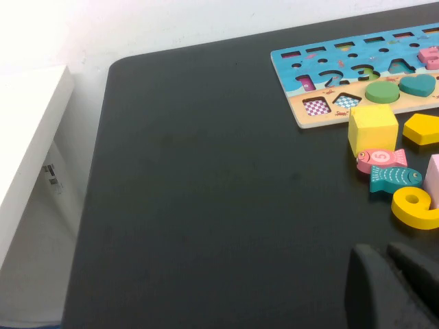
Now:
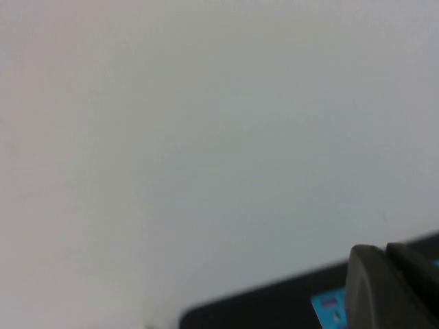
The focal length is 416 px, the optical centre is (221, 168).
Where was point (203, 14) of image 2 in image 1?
out of view
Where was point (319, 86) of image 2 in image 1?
out of view
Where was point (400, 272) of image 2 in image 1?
on the gripper
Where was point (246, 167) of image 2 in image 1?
out of view
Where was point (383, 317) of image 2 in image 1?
on the gripper
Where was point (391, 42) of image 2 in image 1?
out of view
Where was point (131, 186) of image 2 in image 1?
out of view
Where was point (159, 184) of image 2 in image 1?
out of view
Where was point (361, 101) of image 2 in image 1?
out of view
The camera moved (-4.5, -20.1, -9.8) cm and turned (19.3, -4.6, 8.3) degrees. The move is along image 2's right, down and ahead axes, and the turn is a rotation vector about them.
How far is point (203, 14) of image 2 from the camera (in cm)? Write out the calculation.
In image 1: out of view, so can't triangulate
Depth by eye ~ 58.9 cm
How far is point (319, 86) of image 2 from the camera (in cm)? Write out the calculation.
In image 1: out of view, so can't triangulate
Depth by eye ~ 66.4 cm
